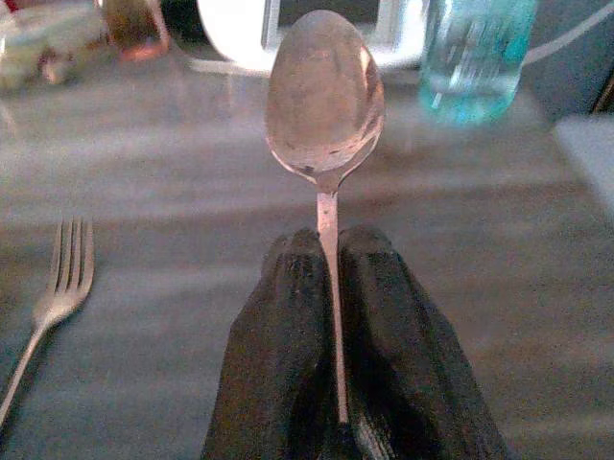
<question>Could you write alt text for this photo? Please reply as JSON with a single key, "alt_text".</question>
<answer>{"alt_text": "A metal spoon held upright between two dark gripper fingers above a greyish table, with a fork to the left and a blue-green translucent container in the background."}</answer>
<question>is point <26, 57> nearer to camera compared to the spoon at pixel <325, 90>
(yes/no)</question>
<answer>No</answer>
<question>What's the depth of point <418, 112> in this frame? Reply in plain English.</question>
<answer>That's 32.5 cm.</answer>
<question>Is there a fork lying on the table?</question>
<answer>Yes, a fork is lying on the left side of the table.</answer>
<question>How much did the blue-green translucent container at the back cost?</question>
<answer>I can't tell what it cost, since the photo doesn't show a price.</answer>
